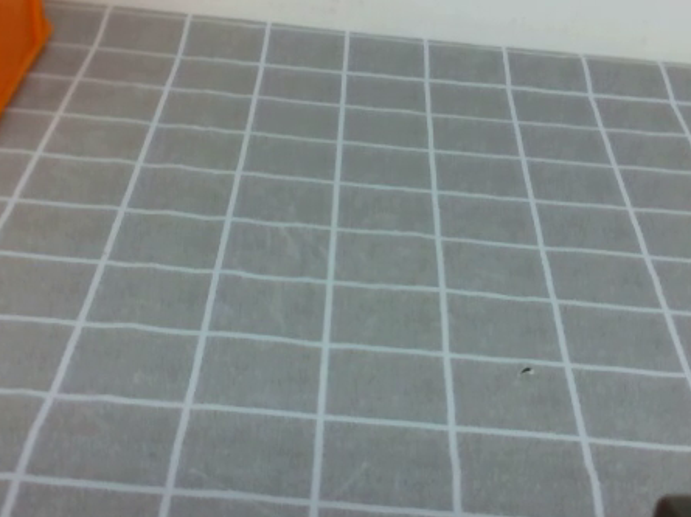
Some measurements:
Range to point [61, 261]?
38.4 cm

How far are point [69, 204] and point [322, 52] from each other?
18.7 cm

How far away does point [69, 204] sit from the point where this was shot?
41.3 cm

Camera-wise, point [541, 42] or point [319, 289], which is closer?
point [319, 289]

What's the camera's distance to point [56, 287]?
37.2 cm

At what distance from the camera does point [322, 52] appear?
53.5 cm

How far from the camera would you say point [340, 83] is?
51.1 cm

